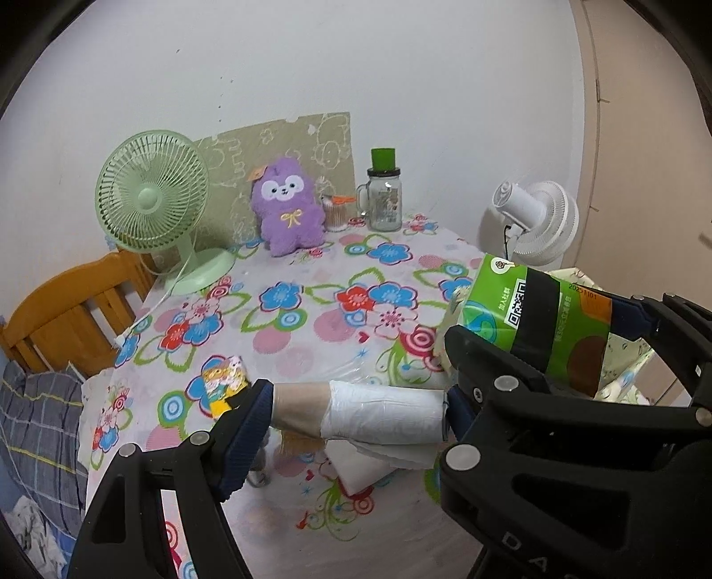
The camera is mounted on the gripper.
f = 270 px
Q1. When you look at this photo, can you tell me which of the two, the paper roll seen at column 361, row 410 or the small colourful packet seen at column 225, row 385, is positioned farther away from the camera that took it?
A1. The small colourful packet.

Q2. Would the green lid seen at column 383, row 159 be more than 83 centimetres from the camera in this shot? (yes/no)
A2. No.

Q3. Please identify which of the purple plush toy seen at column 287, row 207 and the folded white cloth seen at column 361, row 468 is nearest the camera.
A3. The folded white cloth.

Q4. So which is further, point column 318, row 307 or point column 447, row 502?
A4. Point column 318, row 307.

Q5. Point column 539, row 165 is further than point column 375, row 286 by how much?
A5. 34.7 centimetres.

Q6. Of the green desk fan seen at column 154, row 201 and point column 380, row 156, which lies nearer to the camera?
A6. The green desk fan seen at column 154, row 201.

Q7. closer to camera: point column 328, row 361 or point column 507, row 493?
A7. Point column 507, row 493.

